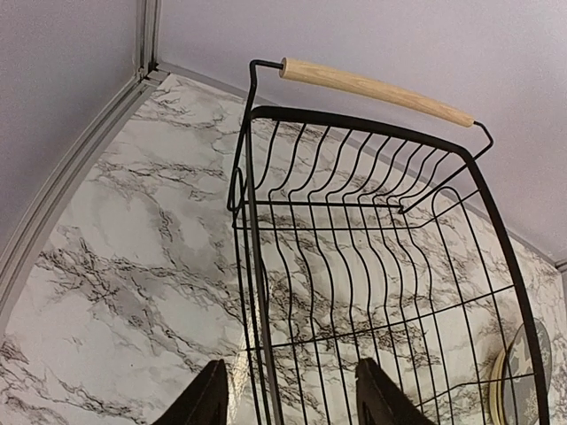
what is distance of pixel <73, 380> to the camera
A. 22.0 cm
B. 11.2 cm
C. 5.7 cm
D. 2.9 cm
A
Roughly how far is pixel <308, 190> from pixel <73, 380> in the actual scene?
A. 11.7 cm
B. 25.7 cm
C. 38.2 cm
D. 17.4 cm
C
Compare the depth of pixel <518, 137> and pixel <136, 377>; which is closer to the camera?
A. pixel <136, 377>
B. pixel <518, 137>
A
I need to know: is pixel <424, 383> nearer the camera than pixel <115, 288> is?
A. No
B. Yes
A
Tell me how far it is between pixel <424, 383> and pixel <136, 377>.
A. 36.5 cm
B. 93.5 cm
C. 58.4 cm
A
